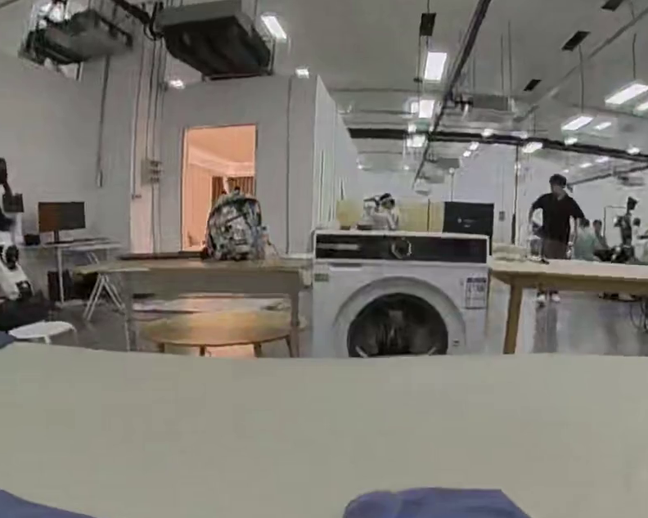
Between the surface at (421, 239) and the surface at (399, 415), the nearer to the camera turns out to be the surface at (399, 415).
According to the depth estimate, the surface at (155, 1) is 565cm from the camera.
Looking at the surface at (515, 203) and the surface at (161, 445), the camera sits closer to the surface at (161, 445).
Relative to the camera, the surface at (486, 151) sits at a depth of 808cm.
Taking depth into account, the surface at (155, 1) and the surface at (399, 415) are 674cm apart.
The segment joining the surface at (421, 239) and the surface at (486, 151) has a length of 732cm.
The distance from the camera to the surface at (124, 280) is 186cm.
